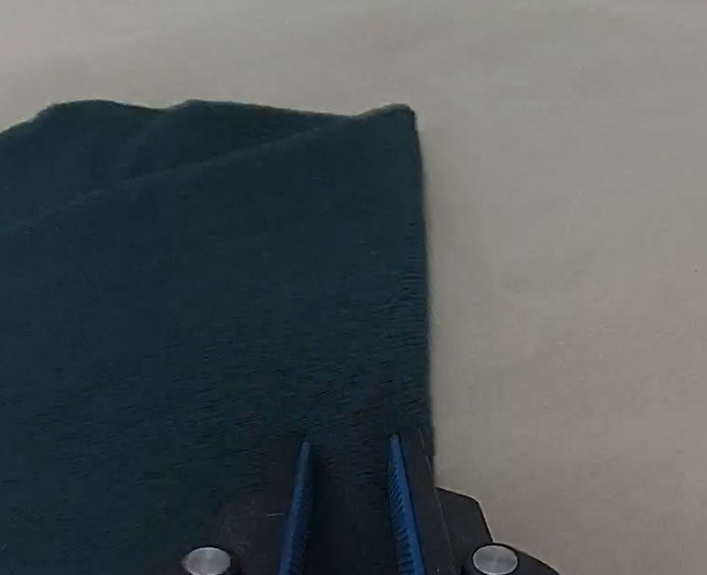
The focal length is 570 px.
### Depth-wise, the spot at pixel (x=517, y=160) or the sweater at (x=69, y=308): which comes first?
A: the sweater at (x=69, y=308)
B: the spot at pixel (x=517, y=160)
A: the sweater at (x=69, y=308)

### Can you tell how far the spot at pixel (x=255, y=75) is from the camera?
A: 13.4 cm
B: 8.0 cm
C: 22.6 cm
C: 22.6 cm

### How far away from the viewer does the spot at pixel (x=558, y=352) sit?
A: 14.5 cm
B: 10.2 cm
A: 14.5 cm

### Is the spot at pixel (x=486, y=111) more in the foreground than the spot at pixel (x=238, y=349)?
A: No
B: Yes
A: No

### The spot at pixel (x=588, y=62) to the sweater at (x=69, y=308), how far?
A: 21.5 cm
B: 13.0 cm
A: 21.5 cm

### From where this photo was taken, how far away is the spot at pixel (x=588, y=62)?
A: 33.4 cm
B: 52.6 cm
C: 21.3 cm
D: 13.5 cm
C: 21.3 cm

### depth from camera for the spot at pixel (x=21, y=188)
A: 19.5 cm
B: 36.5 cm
A: 19.5 cm

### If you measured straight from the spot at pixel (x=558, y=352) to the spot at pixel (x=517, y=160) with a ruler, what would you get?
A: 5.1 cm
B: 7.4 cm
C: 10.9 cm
B: 7.4 cm

